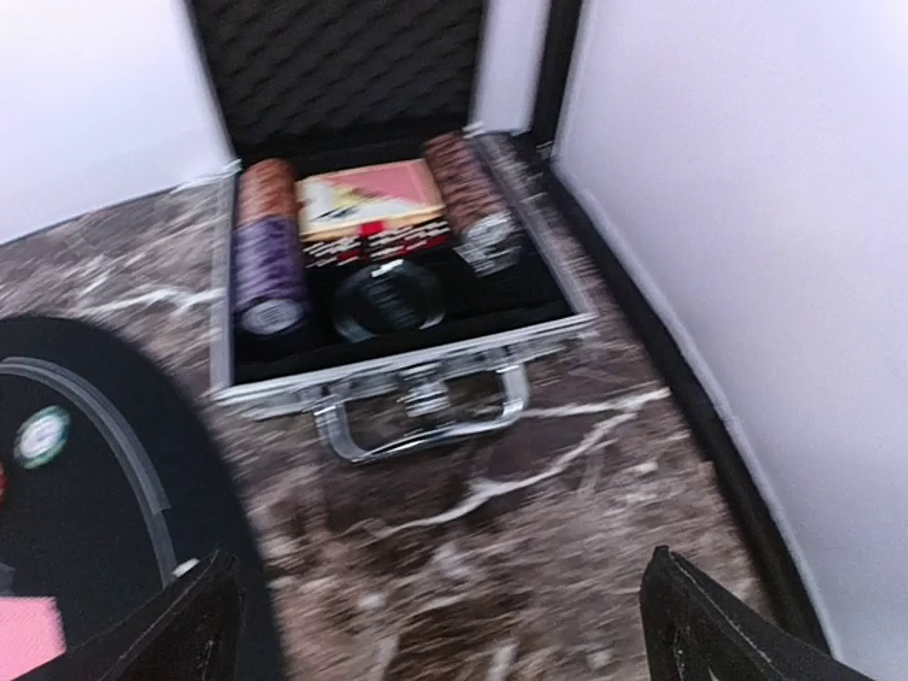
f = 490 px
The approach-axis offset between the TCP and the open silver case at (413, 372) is 14.9 cm.
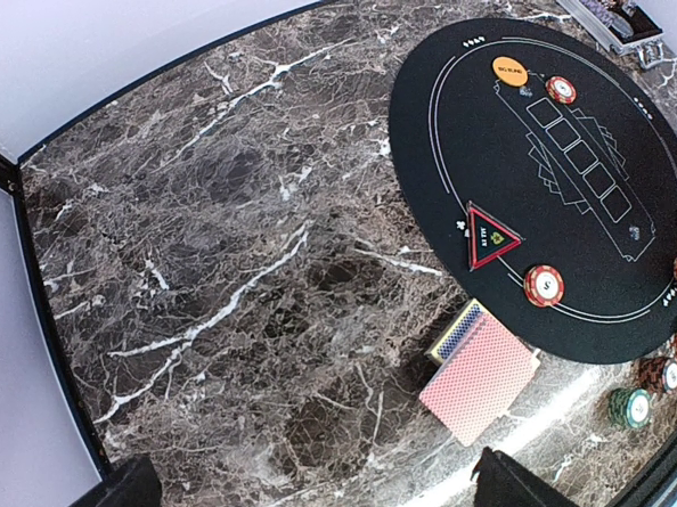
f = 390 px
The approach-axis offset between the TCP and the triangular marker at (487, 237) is 27.7 cm.
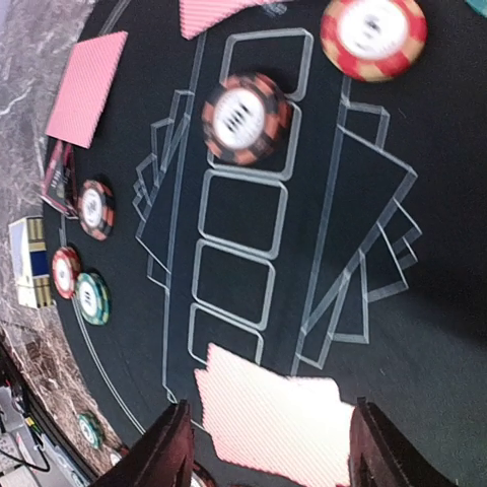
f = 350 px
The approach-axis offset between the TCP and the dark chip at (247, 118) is 9.0 cm.
